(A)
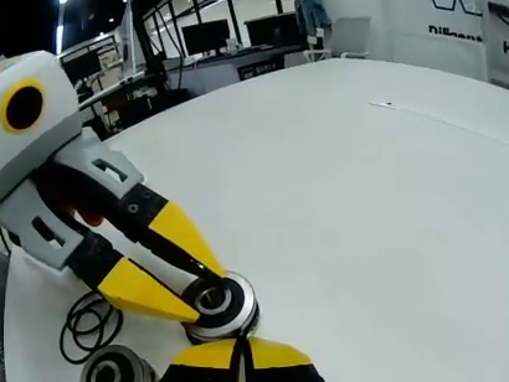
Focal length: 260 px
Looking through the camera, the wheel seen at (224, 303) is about 0.118 meters away.
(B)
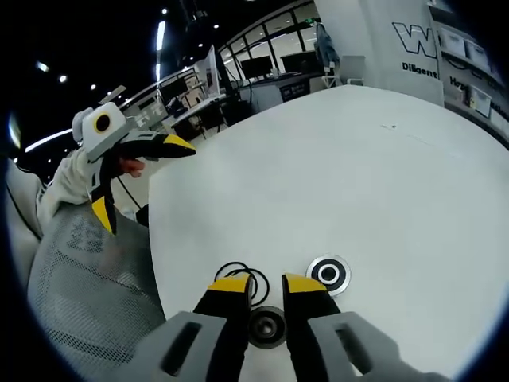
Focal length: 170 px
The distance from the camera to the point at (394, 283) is 0.110 meters.
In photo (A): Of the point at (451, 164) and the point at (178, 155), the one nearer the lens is the point at (451, 164).
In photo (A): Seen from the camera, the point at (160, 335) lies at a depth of 0.126 meters.
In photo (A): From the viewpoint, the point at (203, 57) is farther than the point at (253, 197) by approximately 2.233 meters.
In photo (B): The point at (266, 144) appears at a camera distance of 0.380 meters.
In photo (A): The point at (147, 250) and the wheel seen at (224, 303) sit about 0.101 meters from each other.
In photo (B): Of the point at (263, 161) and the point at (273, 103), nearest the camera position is the point at (263, 161).
